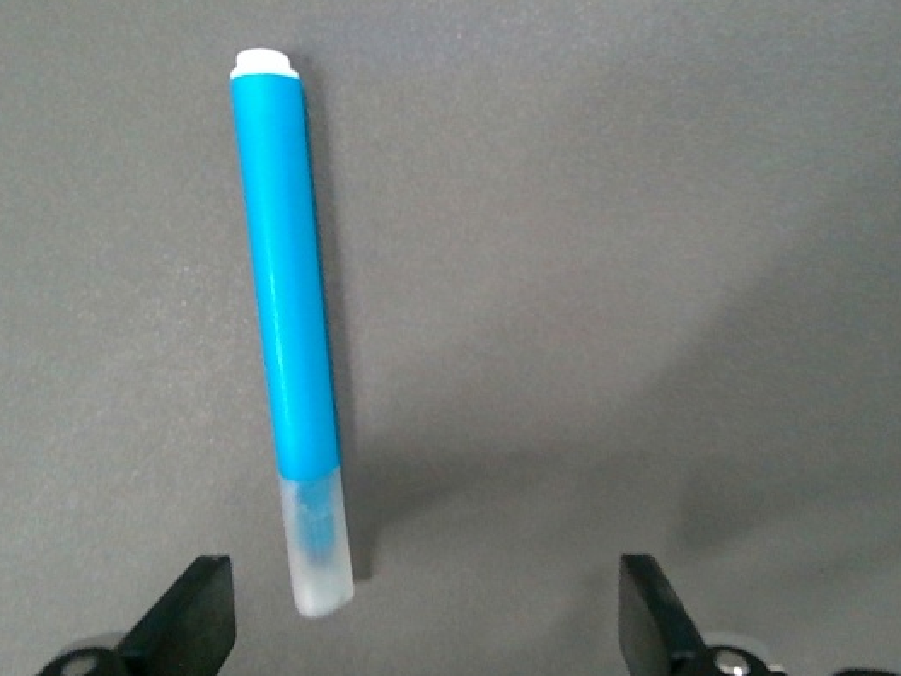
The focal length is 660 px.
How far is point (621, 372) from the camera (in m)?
0.16
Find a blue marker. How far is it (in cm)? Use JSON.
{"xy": [268, 96], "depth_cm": 14.3}
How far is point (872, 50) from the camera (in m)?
0.15
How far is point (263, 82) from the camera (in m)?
0.14
